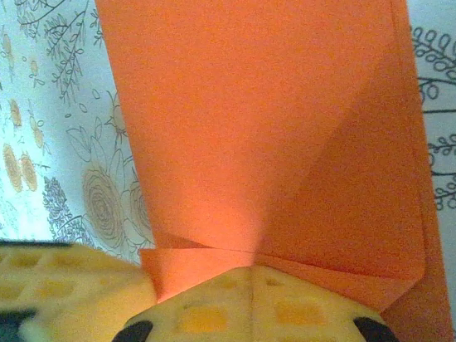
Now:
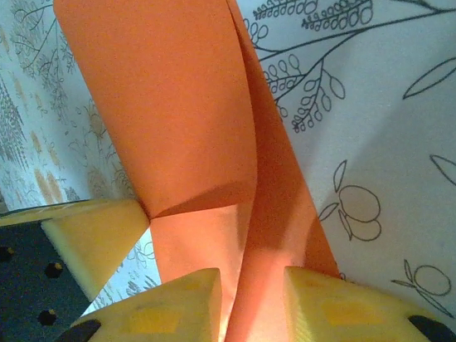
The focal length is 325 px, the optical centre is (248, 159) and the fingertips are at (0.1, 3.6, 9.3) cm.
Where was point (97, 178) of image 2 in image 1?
[101, 180]
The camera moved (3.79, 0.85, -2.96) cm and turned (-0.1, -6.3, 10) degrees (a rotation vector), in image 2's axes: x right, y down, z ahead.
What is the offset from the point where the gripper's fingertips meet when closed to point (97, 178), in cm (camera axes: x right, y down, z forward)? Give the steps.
Same point in image 1: (101, 180)
Lens distortion: small
With the camera's turn undone = (101, 180) rotated by (0.1, 6.3, -10) degrees = (148, 200)
Shift in x = 148 − 97 = 51 px
Pixels from centre = 148 − 248 = -100 px
Depth = (focal length × move right − pixels from centre × move ahead) ÷ shift = (325 × 3.79 − (-100) × (-2.96)) ÷ 51 = (1231.75 − 296) ÷ 51 = 935.75 ÷ 51 = 18.3 cm
Right of the camera = (x − centre x) × depth ÷ focal length = (97 − 248) × 18.3 ÷ 325 = -8.5 cm
Down from the camera = (y − centre y) × depth ÷ focal length = (178 − 159) × 18.3 ÷ 325 = 1.1 cm
Offset = (right, down, depth) − fingertips = (-8.5, 1.1, 18.3) − (0.1, 3.6, 9.3) = (-8.6, -2.5, 9.0) cm
Would closing now pinch that exact spot? no
